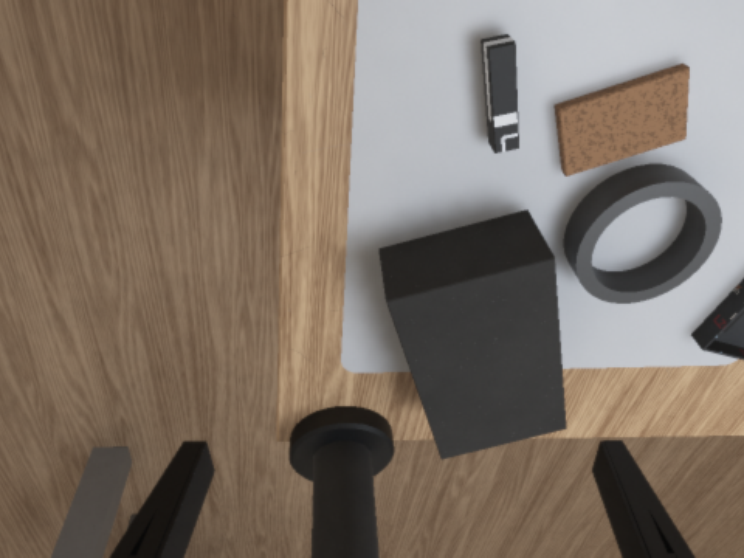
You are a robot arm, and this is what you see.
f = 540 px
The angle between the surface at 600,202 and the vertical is 1 deg.
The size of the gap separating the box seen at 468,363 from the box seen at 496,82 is 53 millimetres.
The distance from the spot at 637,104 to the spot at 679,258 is 124 millimetres.
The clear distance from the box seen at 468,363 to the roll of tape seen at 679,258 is 22 millimetres.
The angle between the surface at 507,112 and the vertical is 90 deg.
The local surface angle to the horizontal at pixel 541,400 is 0 deg.
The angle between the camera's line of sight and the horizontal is 51 deg.
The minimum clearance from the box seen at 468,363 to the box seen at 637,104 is 32 millimetres.
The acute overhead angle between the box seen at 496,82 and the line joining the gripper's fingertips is 80 deg.
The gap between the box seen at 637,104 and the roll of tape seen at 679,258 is 13 millimetres.
